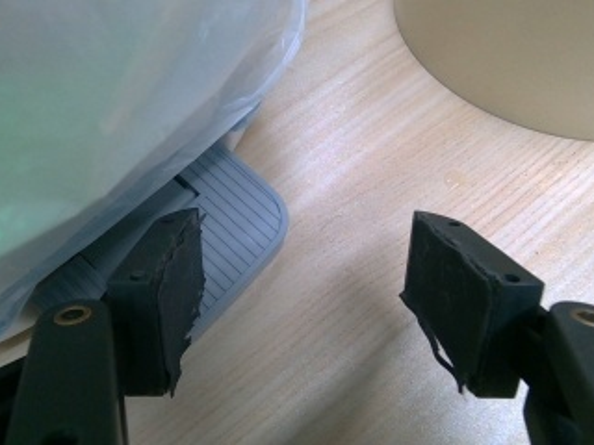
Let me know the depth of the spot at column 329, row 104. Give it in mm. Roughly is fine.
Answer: 151
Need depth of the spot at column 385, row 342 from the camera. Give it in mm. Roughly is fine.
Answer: 112
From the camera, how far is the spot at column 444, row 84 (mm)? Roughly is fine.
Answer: 158
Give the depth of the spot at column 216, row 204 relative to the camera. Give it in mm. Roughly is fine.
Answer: 120
